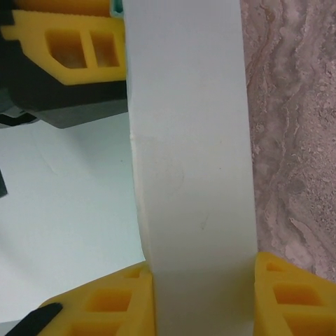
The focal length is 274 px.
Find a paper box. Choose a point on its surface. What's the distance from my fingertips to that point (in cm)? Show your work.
Where the fingertips would meet: at (201, 271), depth ≈ 9.3 cm
Paper box: at (191, 140), depth ≈ 8.0 cm
Ahead = object depth − fingertip depth = 8.0 − 9.3 = -1.3 cm
Right of the fingertips ≈ -0.3 cm
Down from the fingertips ≈ -4.4 cm
Distance = √(ahead² + right² + down²) = √((-1.3)² + (-0.3)² + (-4.4)²) = 4.6 cm
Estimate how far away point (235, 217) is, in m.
0.083
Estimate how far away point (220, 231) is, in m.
0.082
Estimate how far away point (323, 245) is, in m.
0.202
